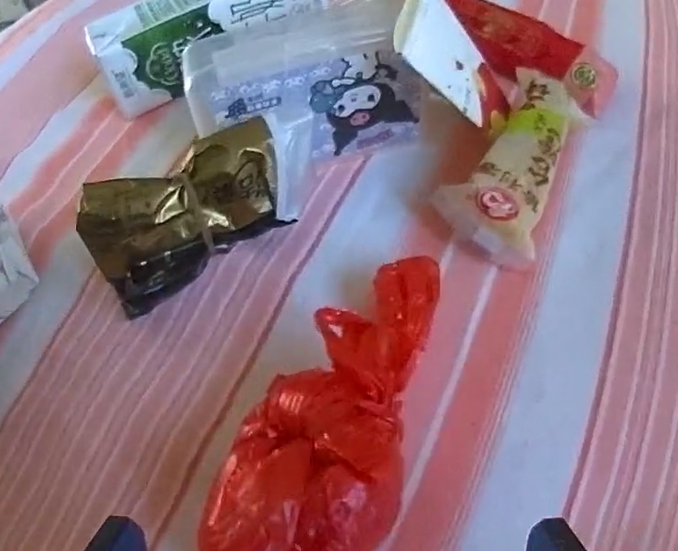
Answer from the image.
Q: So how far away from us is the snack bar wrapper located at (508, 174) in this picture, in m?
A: 0.18 meters
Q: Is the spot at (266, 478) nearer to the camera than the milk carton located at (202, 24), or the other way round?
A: the spot at (266, 478)
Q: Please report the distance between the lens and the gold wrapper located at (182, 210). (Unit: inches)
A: 7 inches
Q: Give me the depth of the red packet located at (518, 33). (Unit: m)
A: 0.23 meters
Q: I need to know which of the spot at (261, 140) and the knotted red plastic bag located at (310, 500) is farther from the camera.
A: the spot at (261, 140)
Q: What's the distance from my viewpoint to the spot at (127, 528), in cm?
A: 10 centimeters
